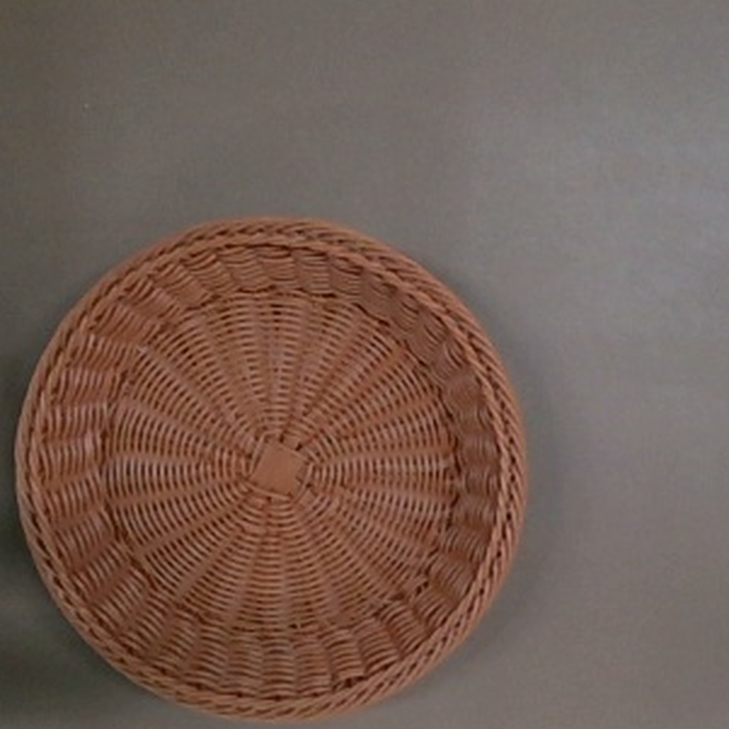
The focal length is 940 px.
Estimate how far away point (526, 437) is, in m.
0.598
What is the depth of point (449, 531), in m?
0.584
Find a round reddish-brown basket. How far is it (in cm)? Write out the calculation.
Position in the image: (272, 458)
Edge pixels: (18, 469), (524, 469)
Size in the image = 524 - 18 = 506 px
Real size ≈ 29.0 cm
Depth = focal length · real size / size in the image = 940 · 29.0 / 506 = 53.9 cm
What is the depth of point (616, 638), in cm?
62.0
